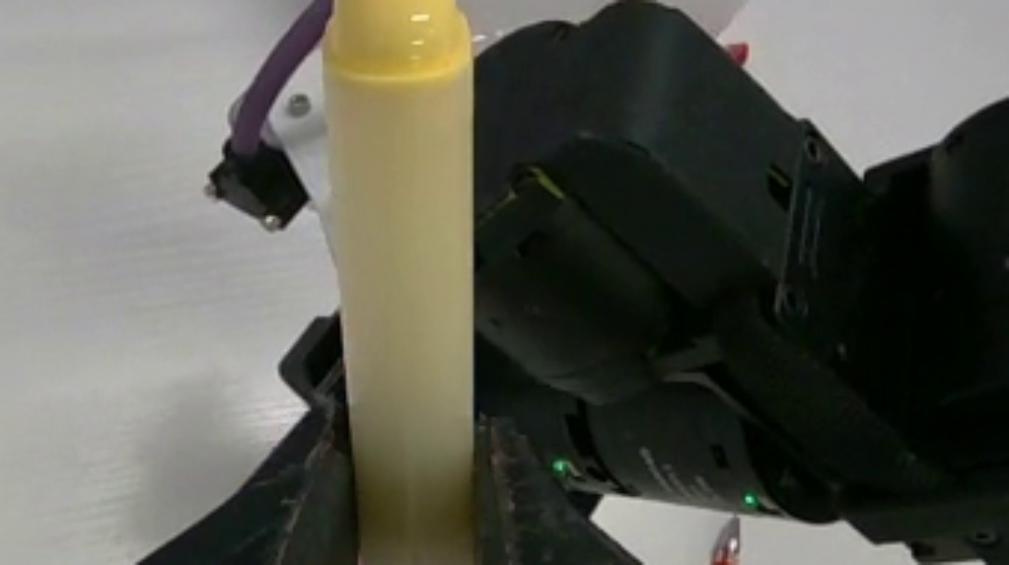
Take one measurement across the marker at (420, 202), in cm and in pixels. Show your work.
Actual size ≈ 1.4 cm
Edge pixels: (332, 202), (471, 202)
Size in pixels = 471 - 332 = 139 px
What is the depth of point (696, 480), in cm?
24.8
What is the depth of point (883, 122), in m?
0.597
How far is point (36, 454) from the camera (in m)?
0.388
